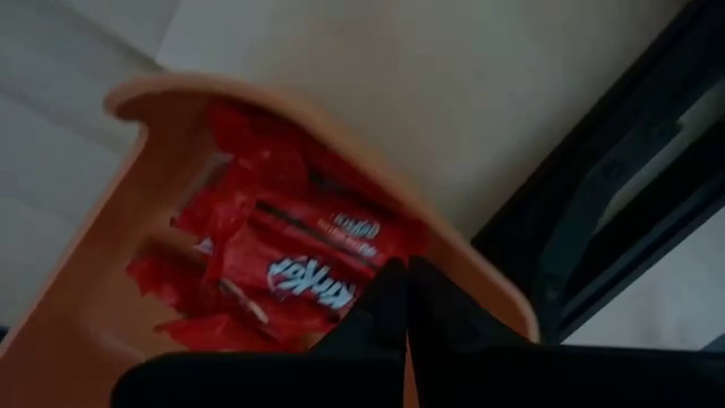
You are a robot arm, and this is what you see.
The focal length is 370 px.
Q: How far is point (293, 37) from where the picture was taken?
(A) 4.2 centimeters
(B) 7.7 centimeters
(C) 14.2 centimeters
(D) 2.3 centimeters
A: C
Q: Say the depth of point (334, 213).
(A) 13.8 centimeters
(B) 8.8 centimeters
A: A
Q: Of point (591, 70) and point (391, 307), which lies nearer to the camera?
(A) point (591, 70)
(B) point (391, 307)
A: B
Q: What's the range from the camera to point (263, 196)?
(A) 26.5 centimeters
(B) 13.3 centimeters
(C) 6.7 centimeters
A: B
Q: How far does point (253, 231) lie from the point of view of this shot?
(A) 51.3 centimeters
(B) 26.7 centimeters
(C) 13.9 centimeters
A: C
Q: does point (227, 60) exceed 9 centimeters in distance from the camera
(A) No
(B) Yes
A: B
